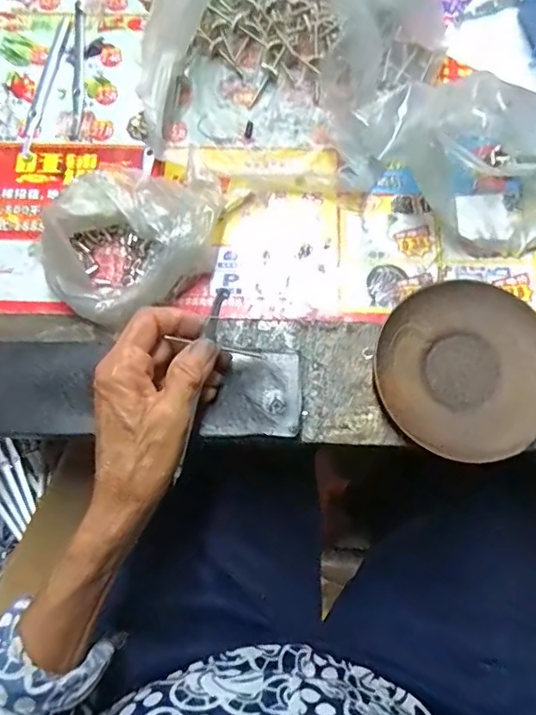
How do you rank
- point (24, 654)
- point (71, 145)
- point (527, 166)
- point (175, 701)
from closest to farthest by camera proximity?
point (24, 654) → point (175, 701) → point (527, 166) → point (71, 145)

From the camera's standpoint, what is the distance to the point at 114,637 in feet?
1.289

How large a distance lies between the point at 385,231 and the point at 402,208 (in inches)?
0.90

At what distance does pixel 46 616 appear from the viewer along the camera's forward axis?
28.2cm

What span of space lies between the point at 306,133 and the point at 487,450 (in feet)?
0.846

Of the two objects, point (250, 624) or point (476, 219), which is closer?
point (476, 219)

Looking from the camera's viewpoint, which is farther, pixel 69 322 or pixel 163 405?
pixel 69 322

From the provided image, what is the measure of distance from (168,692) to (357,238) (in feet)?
1.033

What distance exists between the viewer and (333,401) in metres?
0.355

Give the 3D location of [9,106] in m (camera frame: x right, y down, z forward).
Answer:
(-0.200, -0.195, 0.418)

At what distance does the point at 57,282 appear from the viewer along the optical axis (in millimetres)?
354

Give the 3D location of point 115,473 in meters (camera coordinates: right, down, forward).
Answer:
(-0.078, 0.059, 0.275)

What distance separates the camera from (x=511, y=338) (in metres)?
0.354

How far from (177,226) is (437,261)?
0.591ft

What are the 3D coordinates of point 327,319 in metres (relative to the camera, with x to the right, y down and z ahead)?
(0.041, -0.026, 0.371)

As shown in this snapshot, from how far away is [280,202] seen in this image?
1.286ft

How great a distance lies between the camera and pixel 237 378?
0.347 meters

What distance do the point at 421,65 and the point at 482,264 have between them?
0.159m

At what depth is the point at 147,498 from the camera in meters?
0.280

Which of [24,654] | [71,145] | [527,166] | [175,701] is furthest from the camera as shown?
[71,145]

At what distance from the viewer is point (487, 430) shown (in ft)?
1.114

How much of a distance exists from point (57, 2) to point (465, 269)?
1.284ft
